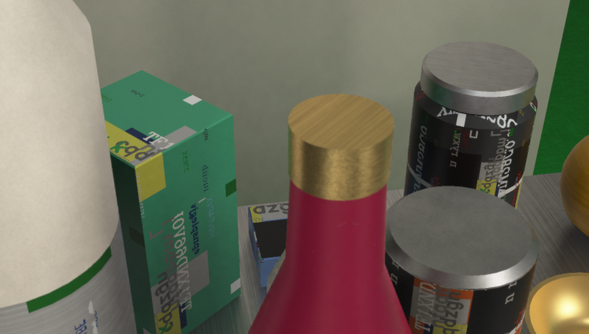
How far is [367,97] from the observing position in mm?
896

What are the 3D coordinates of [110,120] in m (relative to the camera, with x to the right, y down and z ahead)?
(-0.095, -0.024, 0.420)

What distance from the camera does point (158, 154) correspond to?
394 mm

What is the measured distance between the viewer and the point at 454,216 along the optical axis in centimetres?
38.9

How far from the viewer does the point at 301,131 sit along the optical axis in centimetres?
22.4

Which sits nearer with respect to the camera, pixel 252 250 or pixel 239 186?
pixel 252 250

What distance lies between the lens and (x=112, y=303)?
0.313m

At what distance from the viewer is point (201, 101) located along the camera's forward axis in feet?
1.428

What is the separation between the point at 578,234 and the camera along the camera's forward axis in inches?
21.63

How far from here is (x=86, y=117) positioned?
268 millimetres

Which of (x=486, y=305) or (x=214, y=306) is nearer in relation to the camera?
(x=486, y=305)

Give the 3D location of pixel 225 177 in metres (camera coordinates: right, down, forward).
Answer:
(-0.038, 0.005, 0.442)

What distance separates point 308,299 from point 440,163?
0.220 m

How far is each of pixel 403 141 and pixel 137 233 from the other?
57.0cm

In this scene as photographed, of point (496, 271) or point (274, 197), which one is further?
point (274, 197)

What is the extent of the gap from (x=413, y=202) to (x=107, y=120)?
162 millimetres

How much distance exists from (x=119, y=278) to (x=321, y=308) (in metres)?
0.102
